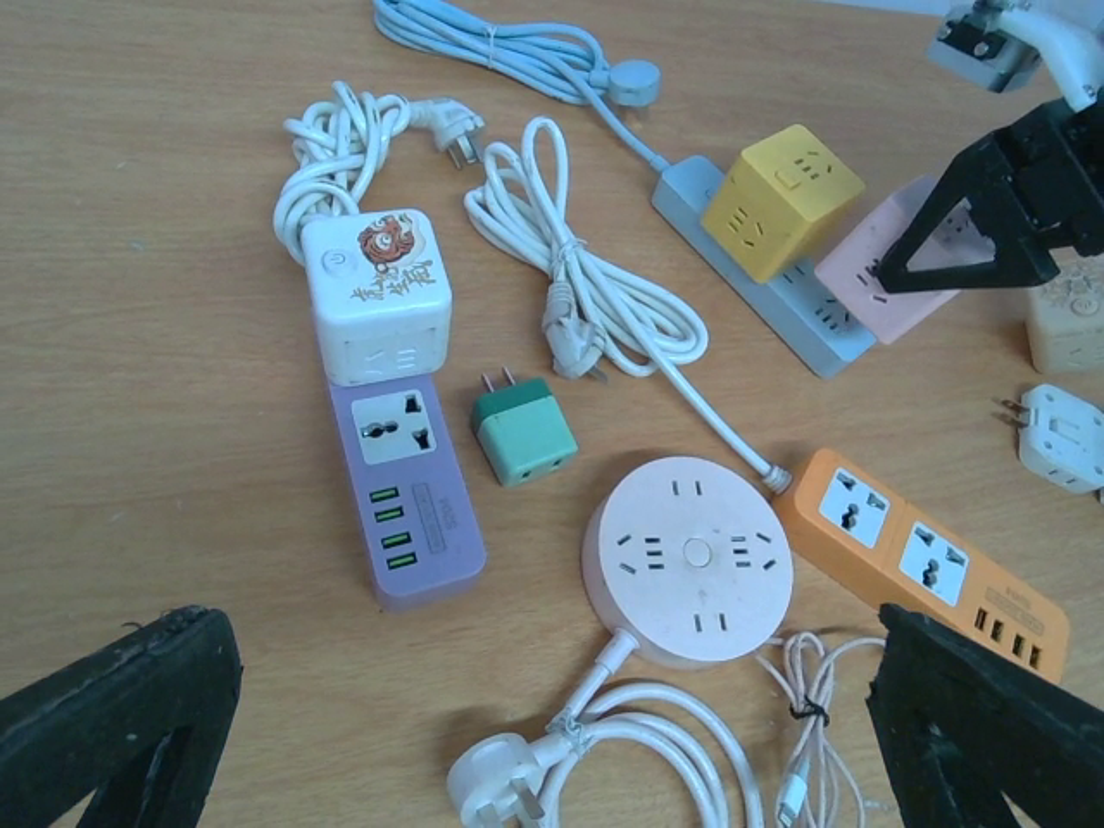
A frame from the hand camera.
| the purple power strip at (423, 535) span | 10.4 cm |
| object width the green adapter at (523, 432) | 4.4 cm |
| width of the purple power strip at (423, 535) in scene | 4.8 cm |
